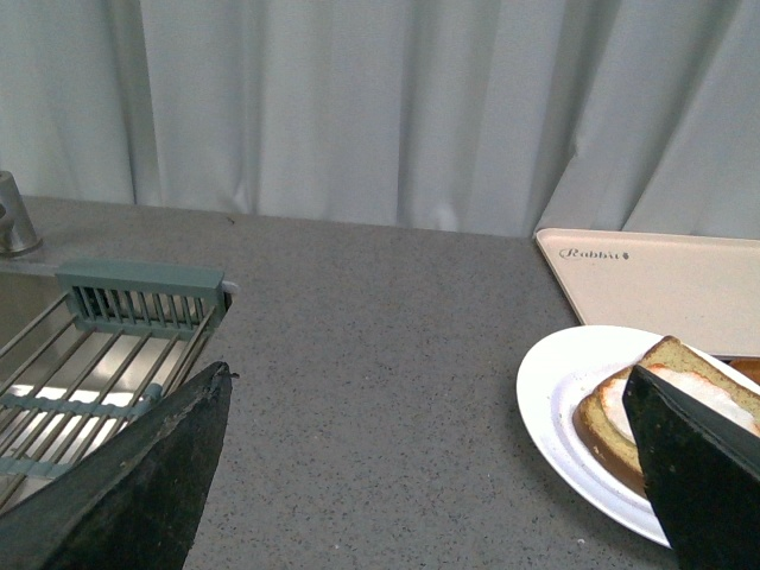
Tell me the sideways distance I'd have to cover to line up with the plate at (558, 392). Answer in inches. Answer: 5.8 in to the right
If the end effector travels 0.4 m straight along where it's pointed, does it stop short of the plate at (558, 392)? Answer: No
